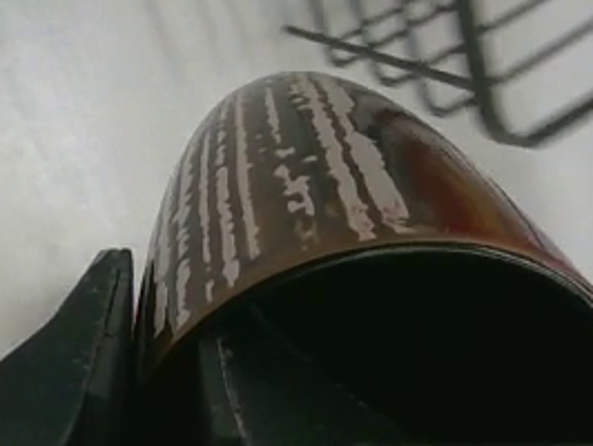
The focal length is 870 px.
(1) Tell me: pixel (346, 34) or the cup seen at (371, 208), which is nearer the camera?
Solution: the cup seen at (371, 208)
(2) What is the distance between the camera and pixel (221, 170)? No need to be exact.
Solution: 13 cm
(3) Work out which of pixel (417, 41) and pixel (255, 395) is closer to the camera.
Solution: pixel (255, 395)
(4) Tell me: pixel (54, 90) or pixel (163, 299), which is nearer the camera?
Solution: pixel (163, 299)
(5) Work out how far pixel (228, 43) is from the camera's viewpoint. No need to be exact.
Solution: 36 cm
(6) Tell me the distance between pixel (346, 34) and the cup seen at (371, 208). No need to be exact.
Solution: 29 cm
